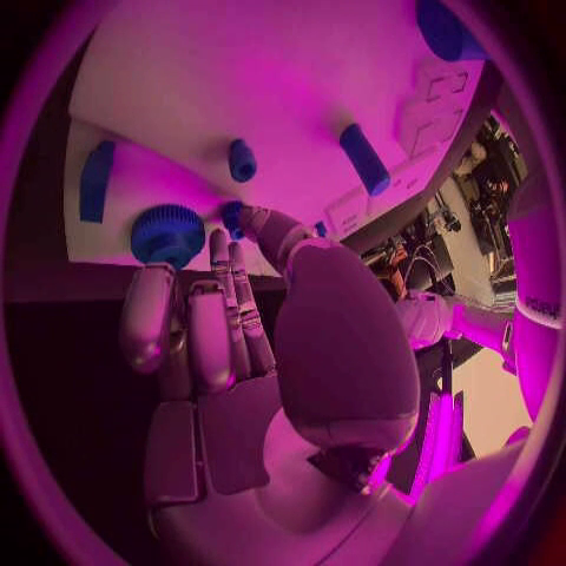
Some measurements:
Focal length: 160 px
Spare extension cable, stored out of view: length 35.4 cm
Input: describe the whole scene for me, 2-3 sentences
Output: A fisheye wrist view shows a jointed robot hand in front of a pale panel holding assorted blue parts, including a toothed wheel and some cylinders. Strong magenta light tints most of the view. Off to the right there's a cluttered background with cables and what looks like another robot hand.
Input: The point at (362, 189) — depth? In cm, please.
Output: 16.3 centimeters
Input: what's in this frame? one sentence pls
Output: A robot hand under pink-purple light reaches toward a pale board or panel with several blue parts on it.
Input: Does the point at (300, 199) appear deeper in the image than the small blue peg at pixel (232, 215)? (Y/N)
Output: Y
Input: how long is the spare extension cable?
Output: 35.4 cm
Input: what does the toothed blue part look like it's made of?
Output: Plastic, by the look of it
